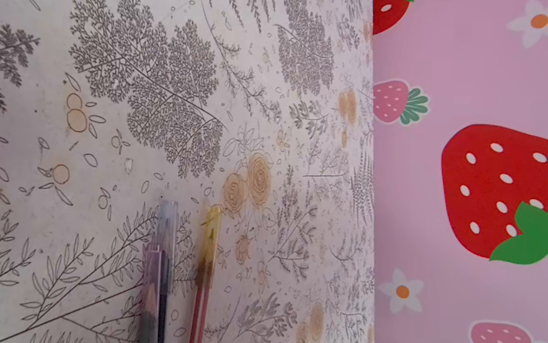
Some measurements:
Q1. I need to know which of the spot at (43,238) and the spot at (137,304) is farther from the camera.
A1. spot at (137,304)

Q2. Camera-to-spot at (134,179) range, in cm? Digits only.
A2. 19.7

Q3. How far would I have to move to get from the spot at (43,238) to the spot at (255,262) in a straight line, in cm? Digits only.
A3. 18.2

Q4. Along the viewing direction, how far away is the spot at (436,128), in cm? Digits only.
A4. 68.9

